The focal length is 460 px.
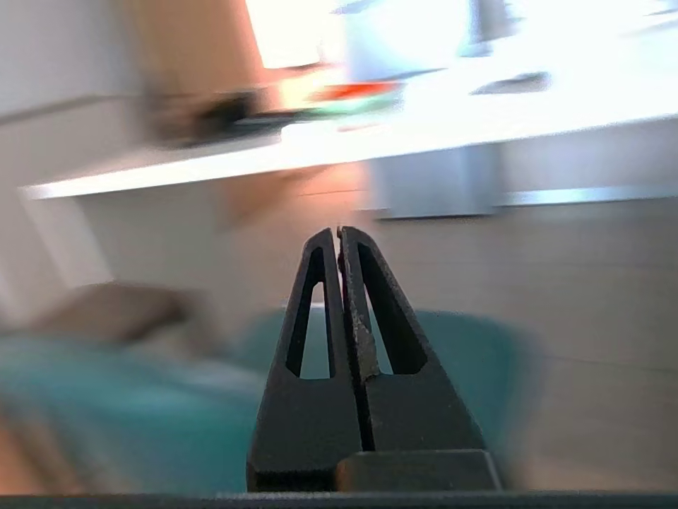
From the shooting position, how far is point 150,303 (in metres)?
0.986

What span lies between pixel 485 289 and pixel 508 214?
696 mm

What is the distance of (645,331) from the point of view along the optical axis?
138.0cm

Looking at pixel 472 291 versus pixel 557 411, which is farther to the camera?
pixel 472 291

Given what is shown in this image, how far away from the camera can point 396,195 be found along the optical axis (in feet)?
8.574

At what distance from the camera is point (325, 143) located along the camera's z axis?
0.670 metres

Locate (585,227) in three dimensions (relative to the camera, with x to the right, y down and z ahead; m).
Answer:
(1.055, -0.113, 2.009)

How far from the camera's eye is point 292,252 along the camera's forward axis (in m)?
2.536

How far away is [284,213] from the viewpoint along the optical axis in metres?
3.139

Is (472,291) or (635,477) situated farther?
(472,291)

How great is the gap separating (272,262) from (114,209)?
110.5 centimetres

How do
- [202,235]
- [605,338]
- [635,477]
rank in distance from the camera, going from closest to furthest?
[635,477], [605,338], [202,235]

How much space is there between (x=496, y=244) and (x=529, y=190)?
18.29 inches

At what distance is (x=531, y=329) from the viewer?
151.1 centimetres

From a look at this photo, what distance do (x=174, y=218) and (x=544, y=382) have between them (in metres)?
1.340

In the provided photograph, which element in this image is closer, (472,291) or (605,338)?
(605,338)

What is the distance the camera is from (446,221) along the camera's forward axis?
244.5 cm

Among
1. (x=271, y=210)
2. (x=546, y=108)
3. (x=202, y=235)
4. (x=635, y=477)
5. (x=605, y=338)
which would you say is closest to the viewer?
(x=546, y=108)

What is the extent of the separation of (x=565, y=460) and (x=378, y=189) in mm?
1822

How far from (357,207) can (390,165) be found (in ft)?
1.414

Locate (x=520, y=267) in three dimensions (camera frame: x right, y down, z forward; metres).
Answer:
(0.722, 0.053, 1.854)

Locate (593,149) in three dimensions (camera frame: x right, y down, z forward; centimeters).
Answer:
(114.7, -47.3, 212.0)

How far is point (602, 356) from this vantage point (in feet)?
4.370
